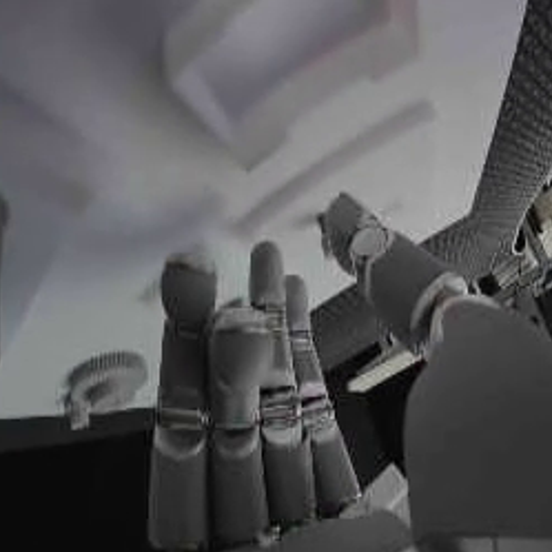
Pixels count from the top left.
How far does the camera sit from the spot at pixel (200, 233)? Depth: 149 mm.
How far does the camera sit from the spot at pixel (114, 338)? Depth: 186 mm.
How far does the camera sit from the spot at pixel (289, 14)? Depth: 81 mm.
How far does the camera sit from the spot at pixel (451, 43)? Depth: 97 mm.
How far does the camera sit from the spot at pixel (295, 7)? Depth: 79 mm.
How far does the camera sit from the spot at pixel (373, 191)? Depth: 168 mm.
